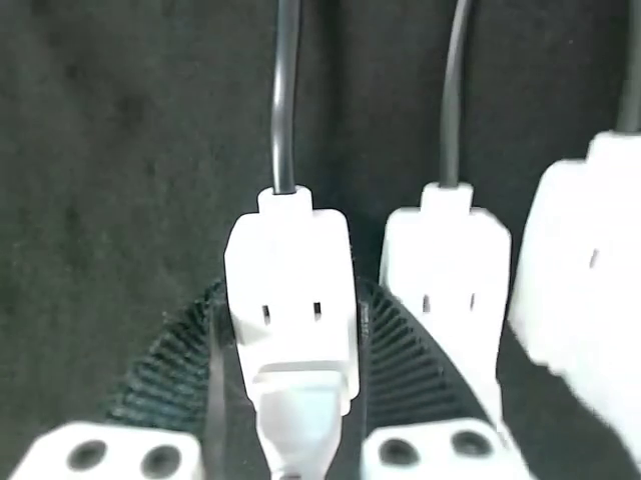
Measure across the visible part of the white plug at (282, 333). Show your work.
True size ≈ 2.9 cm
Opposite edges: (237, 338), (355, 327)
Apparent size = √((355 - 237)² + (338 - 327)²) = 119 px
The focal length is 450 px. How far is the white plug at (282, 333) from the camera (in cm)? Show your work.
Depth = focal length · true size / apparent size = 450 · 2.9 / 119 = 11.0 cm
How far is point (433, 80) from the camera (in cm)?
11.4
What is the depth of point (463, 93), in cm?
11.8
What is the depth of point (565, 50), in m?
0.11
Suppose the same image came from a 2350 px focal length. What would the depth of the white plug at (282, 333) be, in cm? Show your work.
Depth = focal length · true size / apparent size = 2350 · 2.9 / 119 = 57.3 cm
